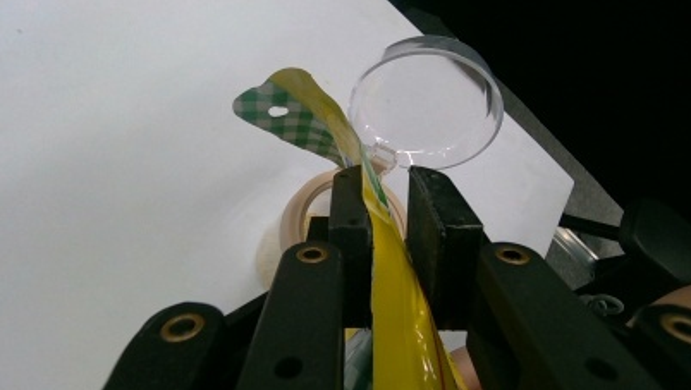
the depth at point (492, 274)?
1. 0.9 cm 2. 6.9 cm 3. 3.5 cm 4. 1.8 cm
2.
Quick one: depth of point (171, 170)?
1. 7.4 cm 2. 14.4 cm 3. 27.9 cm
3.
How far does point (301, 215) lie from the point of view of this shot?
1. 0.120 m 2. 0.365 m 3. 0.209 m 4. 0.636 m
3.
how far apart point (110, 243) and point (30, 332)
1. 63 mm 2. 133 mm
1.
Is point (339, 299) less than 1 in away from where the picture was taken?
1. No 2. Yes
1.
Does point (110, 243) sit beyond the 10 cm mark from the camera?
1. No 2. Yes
2.
